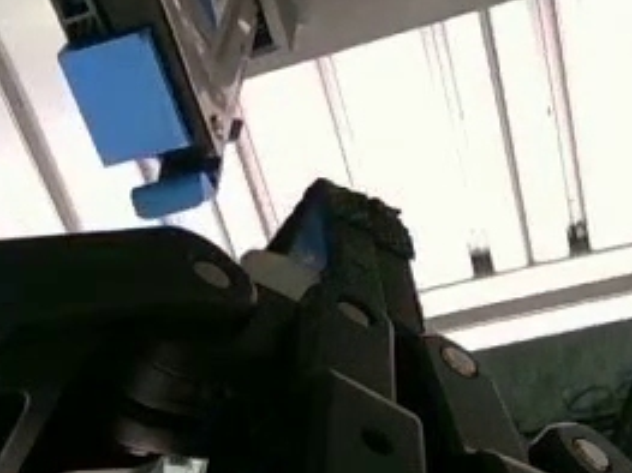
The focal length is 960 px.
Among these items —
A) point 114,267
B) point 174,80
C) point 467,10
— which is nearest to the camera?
point 114,267

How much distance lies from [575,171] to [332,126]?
0.098m

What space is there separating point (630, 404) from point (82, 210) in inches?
44.90

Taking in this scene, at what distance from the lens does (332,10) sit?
34.4cm

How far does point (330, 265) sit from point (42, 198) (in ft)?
0.909

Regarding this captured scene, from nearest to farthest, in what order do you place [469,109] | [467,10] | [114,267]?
1. [114,267]
2. [467,10]
3. [469,109]

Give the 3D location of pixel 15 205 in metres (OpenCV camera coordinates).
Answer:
(-0.124, -0.013, 0.392)

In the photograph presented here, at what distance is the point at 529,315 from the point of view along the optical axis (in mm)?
412

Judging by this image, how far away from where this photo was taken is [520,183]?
1.263 feet

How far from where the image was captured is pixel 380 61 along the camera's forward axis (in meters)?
0.362

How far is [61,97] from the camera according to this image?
0.370m

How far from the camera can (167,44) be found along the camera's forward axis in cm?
19.9

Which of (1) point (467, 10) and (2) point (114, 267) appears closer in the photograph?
(2) point (114, 267)

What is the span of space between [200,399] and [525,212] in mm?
300

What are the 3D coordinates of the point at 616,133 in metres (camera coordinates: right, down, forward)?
(0.115, -0.039, 0.374)

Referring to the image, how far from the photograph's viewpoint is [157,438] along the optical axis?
10.7 cm

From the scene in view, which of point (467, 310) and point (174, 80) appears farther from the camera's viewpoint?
point (467, 310)

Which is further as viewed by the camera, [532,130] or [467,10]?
[532,130]

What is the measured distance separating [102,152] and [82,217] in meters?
0.193

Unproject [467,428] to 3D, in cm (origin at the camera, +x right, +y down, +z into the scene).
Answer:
(1.8, 2.3, 11.2)

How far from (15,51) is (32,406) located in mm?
291

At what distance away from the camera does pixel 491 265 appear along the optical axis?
405mm

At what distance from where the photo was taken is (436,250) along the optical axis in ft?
1.310
